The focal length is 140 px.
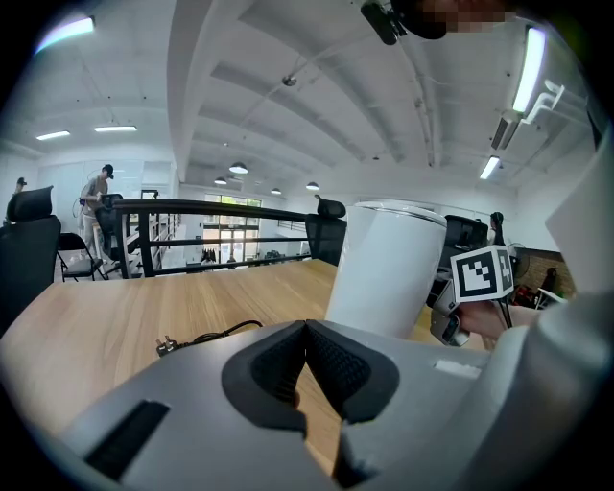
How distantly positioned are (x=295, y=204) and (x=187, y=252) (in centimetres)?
563.4

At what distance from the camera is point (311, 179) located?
652.3cm

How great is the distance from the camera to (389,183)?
466.2cm

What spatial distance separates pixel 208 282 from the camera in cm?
39.6

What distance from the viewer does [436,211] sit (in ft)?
12.393

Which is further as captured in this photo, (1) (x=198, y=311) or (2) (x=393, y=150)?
(2) (x=393, y=150)

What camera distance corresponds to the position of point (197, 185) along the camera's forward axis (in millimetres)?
5326

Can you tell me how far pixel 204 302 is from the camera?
30.8 centimetres

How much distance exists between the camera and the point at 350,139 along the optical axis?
3.943 meters

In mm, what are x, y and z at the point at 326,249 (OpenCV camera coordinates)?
(162, 36, 1135)

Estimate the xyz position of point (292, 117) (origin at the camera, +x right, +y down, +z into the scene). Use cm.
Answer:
(-37.7, -343.5, 312.5)

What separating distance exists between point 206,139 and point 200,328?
596.6 cm

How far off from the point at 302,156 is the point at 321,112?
2.451 m

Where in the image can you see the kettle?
(385, 273)

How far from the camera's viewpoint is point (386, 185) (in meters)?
4.746

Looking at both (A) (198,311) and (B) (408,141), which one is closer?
(A) (198,311)

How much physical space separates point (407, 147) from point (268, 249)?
748.7 centimetres

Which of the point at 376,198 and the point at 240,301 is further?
the point at 376,198
